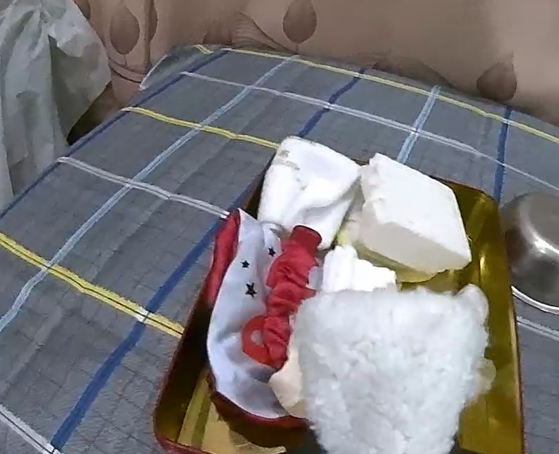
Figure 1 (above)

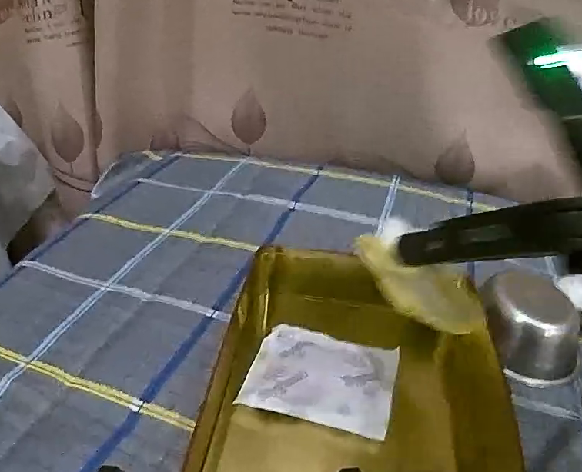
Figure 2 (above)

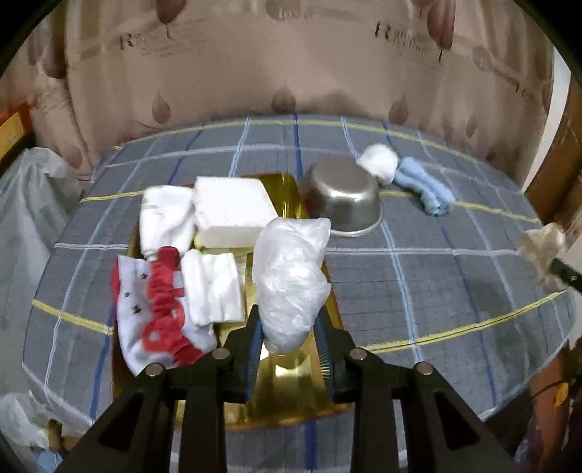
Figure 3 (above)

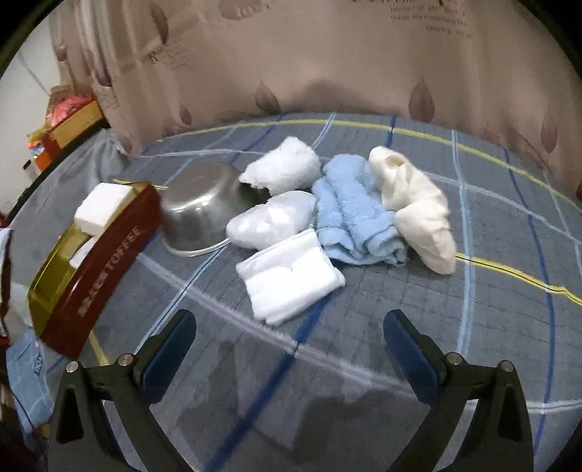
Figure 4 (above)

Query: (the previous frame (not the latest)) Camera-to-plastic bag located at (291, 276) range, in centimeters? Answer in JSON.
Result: {"answer_cm": 11.0}
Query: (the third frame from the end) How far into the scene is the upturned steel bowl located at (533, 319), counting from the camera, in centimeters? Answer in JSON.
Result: {"answer_cm": 34.0}
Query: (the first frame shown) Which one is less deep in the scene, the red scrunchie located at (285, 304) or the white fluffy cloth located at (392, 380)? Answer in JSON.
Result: {"answer": "white fluffy cloth"}
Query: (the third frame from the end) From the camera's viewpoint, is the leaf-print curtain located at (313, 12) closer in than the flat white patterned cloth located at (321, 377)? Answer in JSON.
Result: {"answer": false}
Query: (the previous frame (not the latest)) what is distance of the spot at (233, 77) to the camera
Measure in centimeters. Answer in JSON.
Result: {"answer_cm": 34.2}
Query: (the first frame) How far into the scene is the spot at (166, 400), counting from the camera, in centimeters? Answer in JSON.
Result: {"answer_cm": 18.3}
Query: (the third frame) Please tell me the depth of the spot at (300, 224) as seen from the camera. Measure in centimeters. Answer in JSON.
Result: {"answer_cm": 12.8}
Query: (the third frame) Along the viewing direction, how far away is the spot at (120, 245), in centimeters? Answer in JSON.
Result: {"answer_cm": 23.4}
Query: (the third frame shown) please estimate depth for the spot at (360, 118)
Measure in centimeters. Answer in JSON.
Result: {"answer_cm": 44.0}
